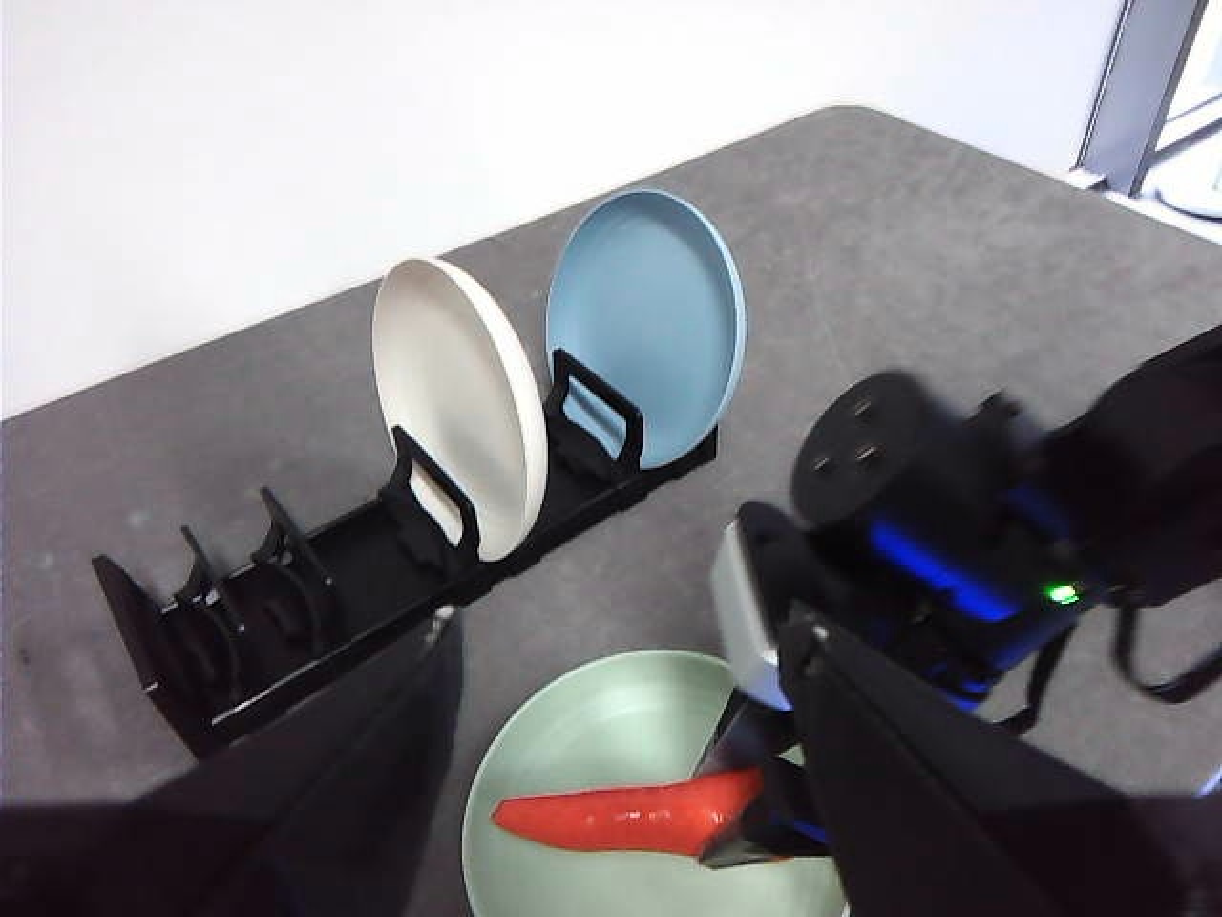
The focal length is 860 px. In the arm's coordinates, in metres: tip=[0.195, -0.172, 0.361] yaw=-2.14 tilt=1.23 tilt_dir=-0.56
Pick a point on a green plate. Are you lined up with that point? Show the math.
Green plate: at (631, 717)
Going straight down, the gripper lands: below the image
Offset right in the image: about -0.010 m
Offset up in the image: about 0.210 m
Image right, in the arm's axes = (cos(yaw), sin(yaw)) = (cos(-2.14), sin(-2.14)) = (-0.539, -0.842)
Image up, in the arm's axes = (-sin(yaw), cos(yaw)) = (0.842, -0.539)
Move = offset right * image right + offset up * image up = -0.010 * (-0.539, -0.842) + 0.210 * (0.842, -0.539) = (0.182, -0.105) m
Goal = tip + move = (0.195, -0.172) + (0.182, -0.105) = (0.377, -0.277) m
Distance to move = sqrt(0.182^2 + (-0.105)^2) = 0.210 m
Lined up (within 0.02 m)? 0.210 >= 0.02, so no
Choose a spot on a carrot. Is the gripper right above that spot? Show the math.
Carrot: at (676, 816)
Going straight down, the gripper lands: below the image
Offset right in the image: about 0.012 m
Offset up in the image: about 0.103 m
Image right, in the arm's axes = (cos(yaw), sin(yaw)) = (cos(-2.14), sin(-2.14)) = (-0.539, -0.842)
Image up, in the arm's axes = (-sin(yaw), cos(yaw)) = (0.842, -0.539)
Move = offset right * image right + offset up * image up = 0.012 * (-0.539, -0.842) + 0.103 * (0.842, -0.539) = (0.080, -0.066) m
Goal = tip + move = (0.195, -0.172) + (0.080, -0.066) = (0.275, -0.238) m
Distance to move = sqrt(0.080^2 + (-0.066)^2) = 0.104 m
Lined up (within 0.02 m)? 0.104 >= 0.02, so no
